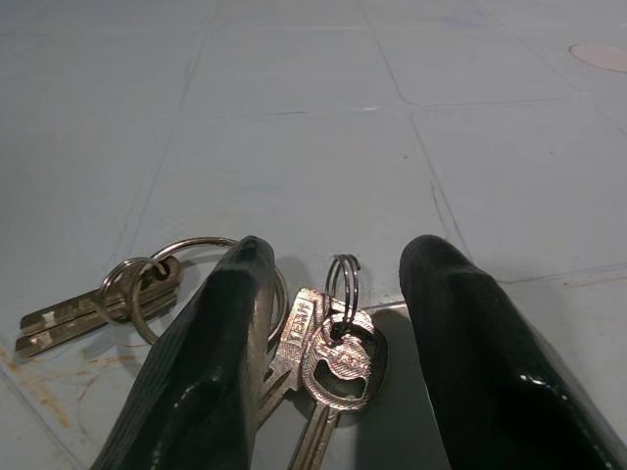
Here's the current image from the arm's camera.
### Which is at less depth: the point at (139, 105) or the point at (171, 332)?
point at (171, 332)

### Which is at less depth: the point at (322, 158) or the point at (136, 305)?
point at (136, 305)

### Which is at less depth: the point at (68, 337) or the point at (373, 59)?
point at (68, 337)

### For this image, is the point at (398, 428) less than 3.7 cm away from the camera?
No

### Measure the point at (373, 59) to the point at (322, 158), straight line. (in cm)
10.2

